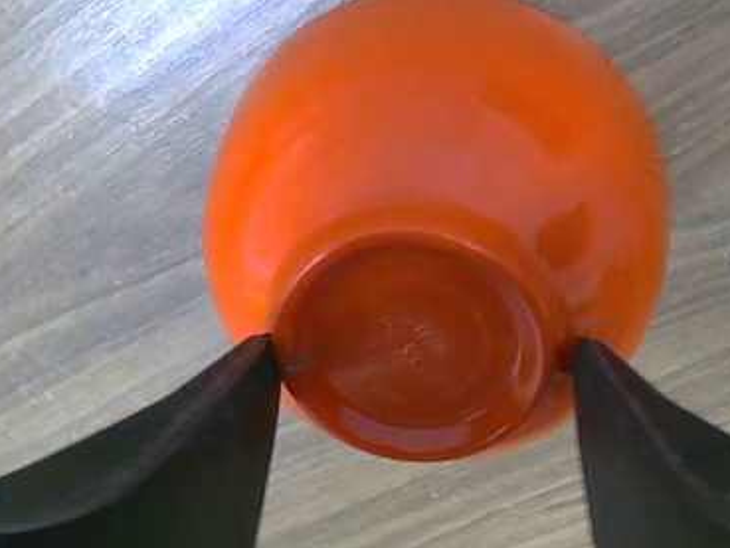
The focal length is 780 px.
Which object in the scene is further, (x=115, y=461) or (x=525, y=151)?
(x=525, y=151)

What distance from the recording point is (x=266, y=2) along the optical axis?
6.87 inches

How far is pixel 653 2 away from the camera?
0.519 ft

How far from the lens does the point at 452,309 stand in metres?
0.133

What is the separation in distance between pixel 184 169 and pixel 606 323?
0.110 metres

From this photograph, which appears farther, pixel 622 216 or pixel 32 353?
pixel 32 353

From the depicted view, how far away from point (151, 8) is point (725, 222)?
0.143 meters

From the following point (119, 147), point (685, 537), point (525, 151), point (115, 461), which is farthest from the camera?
point (119, 147)

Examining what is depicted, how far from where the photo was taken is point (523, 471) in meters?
0.226

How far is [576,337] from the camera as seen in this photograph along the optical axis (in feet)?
0.461

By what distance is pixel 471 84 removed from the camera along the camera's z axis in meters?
0.140

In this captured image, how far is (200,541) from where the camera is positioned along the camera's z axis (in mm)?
104

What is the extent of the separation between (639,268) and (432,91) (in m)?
0.055

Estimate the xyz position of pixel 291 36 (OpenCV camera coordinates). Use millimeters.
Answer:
(-16, -52, 173)

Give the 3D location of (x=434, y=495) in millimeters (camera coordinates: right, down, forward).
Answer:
(21, 67, 236)

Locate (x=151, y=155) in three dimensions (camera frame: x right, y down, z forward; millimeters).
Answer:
(-52, -29, 198)

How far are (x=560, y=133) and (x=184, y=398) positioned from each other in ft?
0.261

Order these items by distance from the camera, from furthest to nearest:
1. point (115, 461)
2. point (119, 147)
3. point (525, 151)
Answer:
point (119, 147)
point (525, 151)
point (115, 461)

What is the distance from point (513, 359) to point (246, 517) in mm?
51

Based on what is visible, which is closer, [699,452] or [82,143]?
[699,452]

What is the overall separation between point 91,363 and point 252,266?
100mm

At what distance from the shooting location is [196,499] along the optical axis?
10.3cm

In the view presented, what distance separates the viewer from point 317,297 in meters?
0.137
